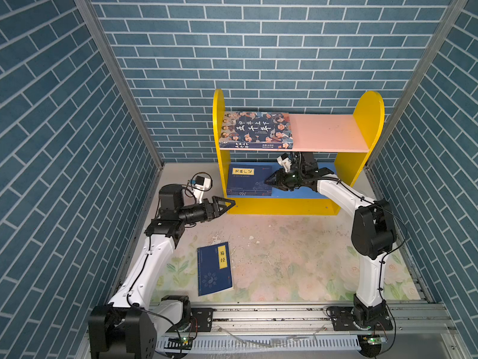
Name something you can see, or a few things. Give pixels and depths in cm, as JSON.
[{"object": "colourful cartoon history book", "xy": [240, 129], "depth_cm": 73.6}, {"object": "aluminium base rail", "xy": [214, 331], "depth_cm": 73.4}]
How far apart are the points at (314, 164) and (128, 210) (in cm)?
83.1
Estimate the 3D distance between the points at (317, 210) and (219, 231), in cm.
46.3
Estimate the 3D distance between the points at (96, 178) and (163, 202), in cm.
36.9
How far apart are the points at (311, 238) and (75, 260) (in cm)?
84.4
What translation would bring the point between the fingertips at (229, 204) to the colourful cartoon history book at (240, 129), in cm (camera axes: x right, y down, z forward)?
3.6, -25.1, -1.9
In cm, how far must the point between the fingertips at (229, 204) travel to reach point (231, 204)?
4.5
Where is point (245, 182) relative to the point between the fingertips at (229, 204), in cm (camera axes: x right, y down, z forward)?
4.4, -7.5, 17.7
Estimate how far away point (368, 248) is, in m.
0.543
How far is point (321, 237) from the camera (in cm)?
96.0
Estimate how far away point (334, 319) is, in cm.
74.6
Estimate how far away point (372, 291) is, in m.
0.620
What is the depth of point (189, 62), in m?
0.873
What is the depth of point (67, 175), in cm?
66.0
